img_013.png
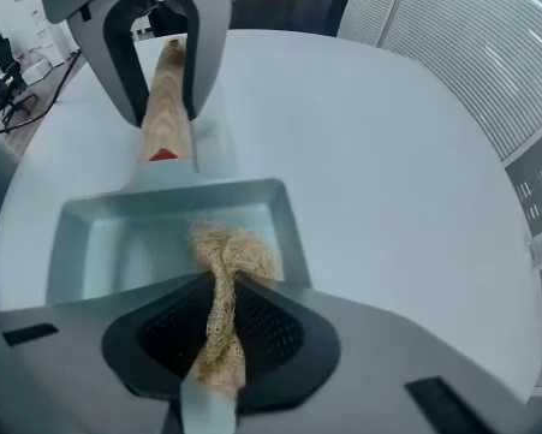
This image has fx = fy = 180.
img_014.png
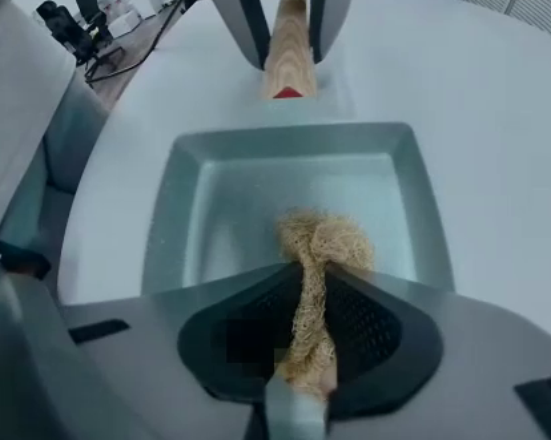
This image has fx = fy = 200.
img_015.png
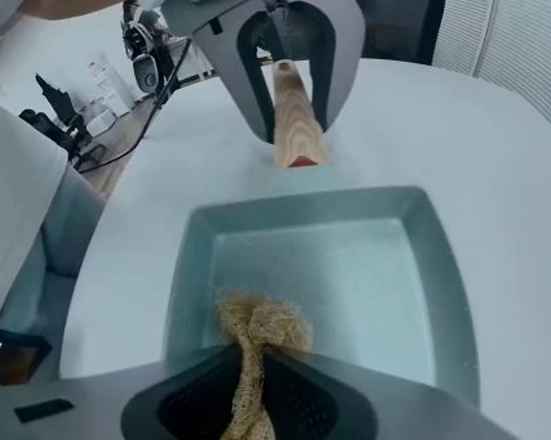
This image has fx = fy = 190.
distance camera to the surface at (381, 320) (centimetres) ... 10.2
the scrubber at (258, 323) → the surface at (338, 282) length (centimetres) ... 5.7
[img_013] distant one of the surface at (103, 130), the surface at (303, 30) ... surface at (303, 30)
